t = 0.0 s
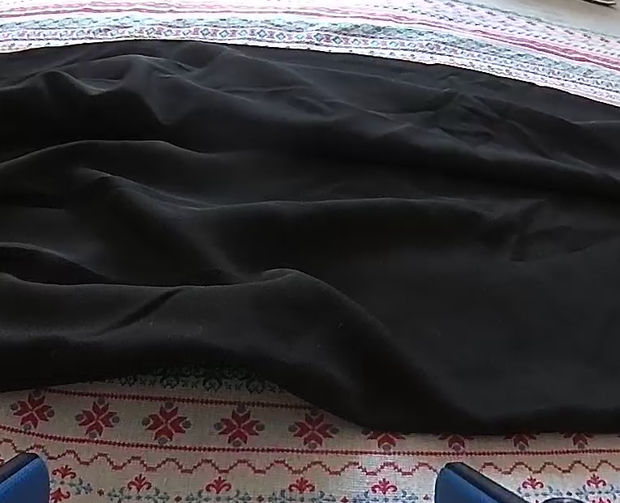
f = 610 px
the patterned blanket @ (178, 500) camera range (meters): 0.197
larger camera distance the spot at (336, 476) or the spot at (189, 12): spot at (189, 12)
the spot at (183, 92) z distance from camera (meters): 0.391
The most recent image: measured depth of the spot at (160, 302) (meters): 0.248
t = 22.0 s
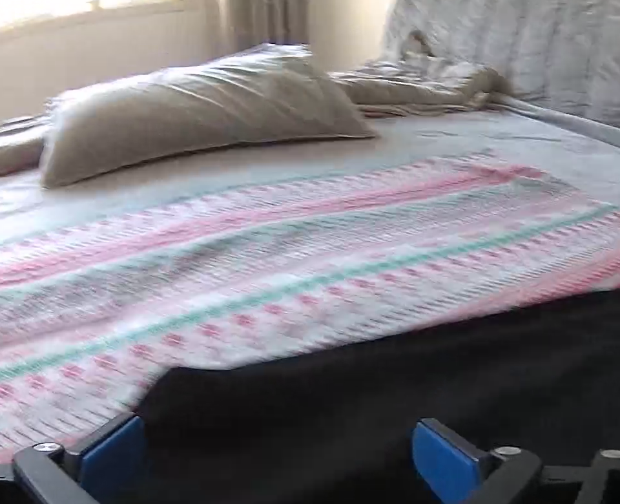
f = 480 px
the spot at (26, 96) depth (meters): 2.072
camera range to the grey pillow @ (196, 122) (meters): 0.808
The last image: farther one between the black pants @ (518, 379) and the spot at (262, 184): spot at (262, 184)
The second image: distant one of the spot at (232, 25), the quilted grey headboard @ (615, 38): spot at (232, 25)
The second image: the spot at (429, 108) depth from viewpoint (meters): 1.209
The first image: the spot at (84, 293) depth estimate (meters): 0.246
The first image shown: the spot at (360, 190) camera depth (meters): 0.342
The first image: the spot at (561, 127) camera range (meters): 0.414
